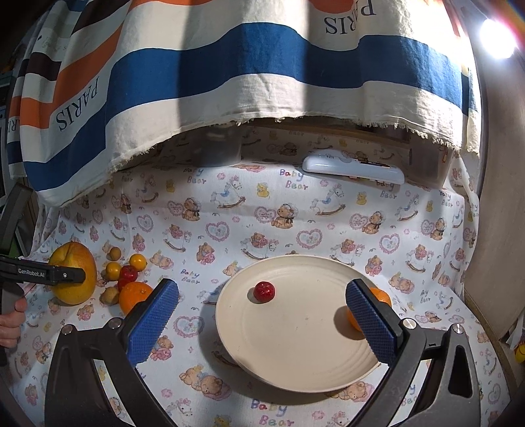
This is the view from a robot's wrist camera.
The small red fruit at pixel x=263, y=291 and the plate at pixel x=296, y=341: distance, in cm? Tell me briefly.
~7.2 centimeters

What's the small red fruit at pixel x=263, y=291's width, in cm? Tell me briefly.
Probably around 2.6 centimeters.

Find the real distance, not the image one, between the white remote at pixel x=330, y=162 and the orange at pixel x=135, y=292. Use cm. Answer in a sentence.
The distance is about 27.9 centimeters.

